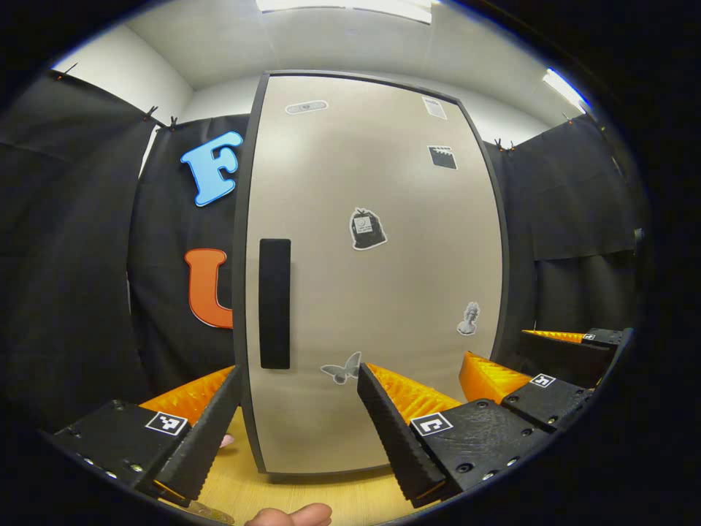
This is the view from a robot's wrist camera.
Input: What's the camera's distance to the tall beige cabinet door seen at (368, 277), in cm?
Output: 23.7 cm
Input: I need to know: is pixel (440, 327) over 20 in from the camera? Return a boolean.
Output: False
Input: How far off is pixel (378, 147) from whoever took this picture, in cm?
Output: 24.9 cm
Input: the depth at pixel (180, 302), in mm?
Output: 621 mm
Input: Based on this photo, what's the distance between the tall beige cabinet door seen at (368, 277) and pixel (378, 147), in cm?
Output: 17.4 cm
